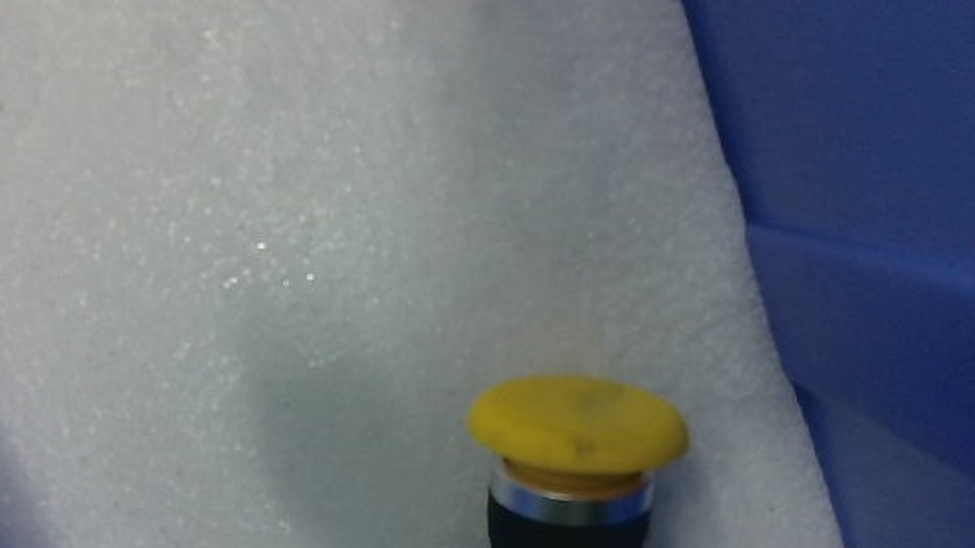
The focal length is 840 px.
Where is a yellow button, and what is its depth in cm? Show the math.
Location: (572, 425)
Edge pixels: (467, 425), (685, 425)
Apparent size = 685 - 467 = 218 px
True size ~ 4.0 cm
Depth = focal length * true size / apparent size = 840 * 4.0 / 218 = 15.4 cm
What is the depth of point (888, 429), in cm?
13.2
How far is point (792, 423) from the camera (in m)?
0.172
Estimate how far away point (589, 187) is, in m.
0.159
